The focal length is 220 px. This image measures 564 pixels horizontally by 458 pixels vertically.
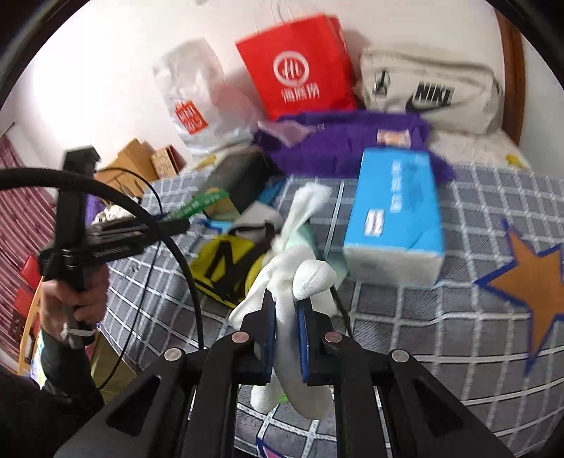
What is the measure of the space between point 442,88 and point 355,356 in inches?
19.36

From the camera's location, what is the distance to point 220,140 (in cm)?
51.6

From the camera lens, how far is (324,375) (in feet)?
0.199

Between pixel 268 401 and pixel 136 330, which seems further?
pixel 136 330

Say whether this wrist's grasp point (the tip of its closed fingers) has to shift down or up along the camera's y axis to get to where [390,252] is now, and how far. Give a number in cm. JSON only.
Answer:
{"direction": "up", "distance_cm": 2.6}

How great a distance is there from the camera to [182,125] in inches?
19.31

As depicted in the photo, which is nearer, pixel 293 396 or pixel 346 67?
pixel 293 396

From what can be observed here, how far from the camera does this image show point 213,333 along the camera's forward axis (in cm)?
21.4

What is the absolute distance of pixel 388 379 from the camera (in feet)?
0.186

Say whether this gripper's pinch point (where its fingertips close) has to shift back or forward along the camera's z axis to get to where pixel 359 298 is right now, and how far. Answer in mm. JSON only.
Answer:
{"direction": "forward", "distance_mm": 62}

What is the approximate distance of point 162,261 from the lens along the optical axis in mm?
320

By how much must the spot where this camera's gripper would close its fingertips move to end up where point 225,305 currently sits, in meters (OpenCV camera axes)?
(-0.071, 0.038, 0.101)

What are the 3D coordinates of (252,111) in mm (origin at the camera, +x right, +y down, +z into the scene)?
(-91, -340, 497)

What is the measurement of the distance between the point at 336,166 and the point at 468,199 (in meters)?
0.199

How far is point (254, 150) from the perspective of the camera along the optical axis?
334 millimetres

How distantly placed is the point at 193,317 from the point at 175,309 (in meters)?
0.040

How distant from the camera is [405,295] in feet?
0.579

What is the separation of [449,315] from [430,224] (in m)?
0.081

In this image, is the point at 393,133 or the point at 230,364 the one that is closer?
the point at 230,364

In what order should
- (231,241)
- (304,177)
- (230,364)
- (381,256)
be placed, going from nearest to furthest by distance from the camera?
(230,364)
(381,256)
(231,241)
(304,177)

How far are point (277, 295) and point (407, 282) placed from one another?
0.459 feet

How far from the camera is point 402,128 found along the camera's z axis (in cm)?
34.2

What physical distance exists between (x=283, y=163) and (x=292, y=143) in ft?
0.291

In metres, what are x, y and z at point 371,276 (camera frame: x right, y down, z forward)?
(0.079, 0.034, 0.192)

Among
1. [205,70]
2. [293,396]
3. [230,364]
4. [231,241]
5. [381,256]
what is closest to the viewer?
[230,364]

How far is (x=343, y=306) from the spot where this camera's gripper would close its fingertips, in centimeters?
8.6

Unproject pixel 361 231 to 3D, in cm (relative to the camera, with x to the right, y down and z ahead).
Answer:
(6.2, -0.7, 17.4)
